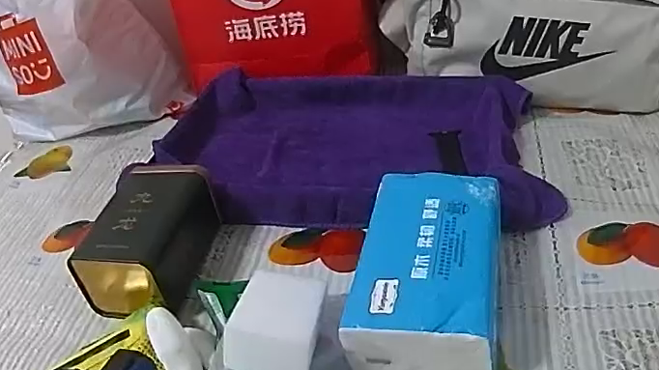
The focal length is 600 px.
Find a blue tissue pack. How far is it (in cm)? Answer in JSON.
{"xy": [420, 311], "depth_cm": 33.6}
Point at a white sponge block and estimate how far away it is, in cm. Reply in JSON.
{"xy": [270, 328], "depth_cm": 32.5}
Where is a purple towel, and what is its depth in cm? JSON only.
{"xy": [286, 150], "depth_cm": 59.1}
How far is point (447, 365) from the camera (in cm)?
34.0
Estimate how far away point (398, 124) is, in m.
0.618
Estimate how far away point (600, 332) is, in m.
0.381
